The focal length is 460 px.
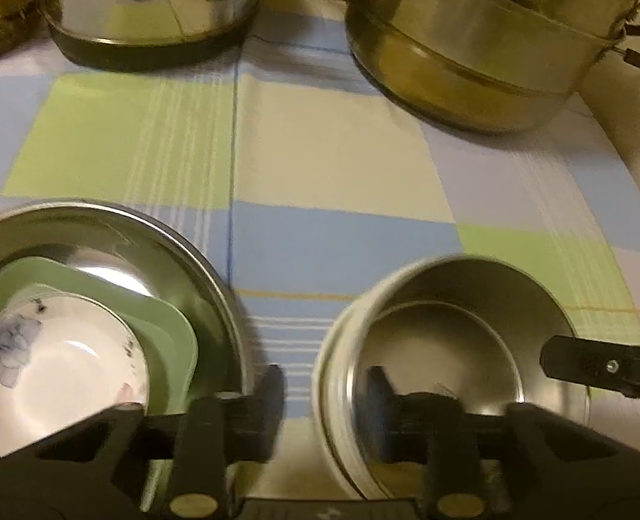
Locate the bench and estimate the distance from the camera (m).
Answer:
[339, 172], 0.349 m

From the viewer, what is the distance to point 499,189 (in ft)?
1.248

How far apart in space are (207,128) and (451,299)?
0.251 metres

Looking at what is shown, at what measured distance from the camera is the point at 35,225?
23.8cm

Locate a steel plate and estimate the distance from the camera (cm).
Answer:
[193,268], 24.7 cm

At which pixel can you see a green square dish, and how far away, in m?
(162, 324), 0.244 m

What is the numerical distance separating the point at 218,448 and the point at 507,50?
0.361 m

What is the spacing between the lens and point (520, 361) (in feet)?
0.615

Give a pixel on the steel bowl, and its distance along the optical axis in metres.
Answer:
[462,342], 0.195 metres

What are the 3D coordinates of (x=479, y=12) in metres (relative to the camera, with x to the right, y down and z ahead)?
(0.123, -0.193, 0.302)

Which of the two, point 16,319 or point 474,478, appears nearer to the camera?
point 474,478

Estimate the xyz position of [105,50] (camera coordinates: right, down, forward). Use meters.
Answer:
(-0.195, -0.189, 0.348)

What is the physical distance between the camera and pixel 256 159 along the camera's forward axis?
0.339m

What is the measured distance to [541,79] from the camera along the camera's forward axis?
34.0cm

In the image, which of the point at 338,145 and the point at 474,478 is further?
the point at 338,145

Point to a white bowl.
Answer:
(333, 366)

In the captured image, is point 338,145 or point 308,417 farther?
point 338,145

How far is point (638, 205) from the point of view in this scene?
1.413 ft

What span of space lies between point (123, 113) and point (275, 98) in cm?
13.4

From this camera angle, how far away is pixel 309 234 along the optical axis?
1.018ft

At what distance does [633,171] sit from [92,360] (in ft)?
1.958

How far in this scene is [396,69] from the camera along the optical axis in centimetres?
38.0
